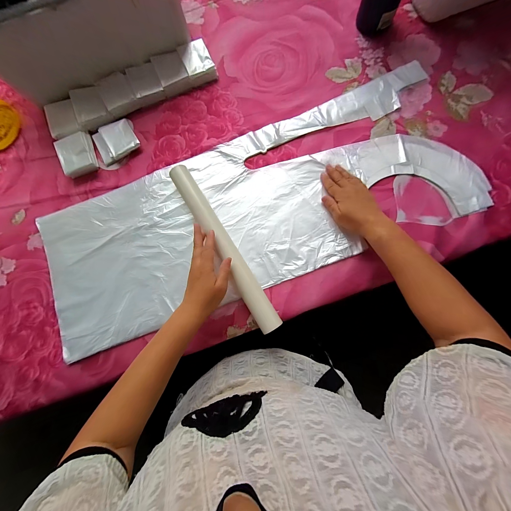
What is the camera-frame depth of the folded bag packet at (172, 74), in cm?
49.4
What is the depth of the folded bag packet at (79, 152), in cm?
46.9
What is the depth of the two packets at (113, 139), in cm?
48.0
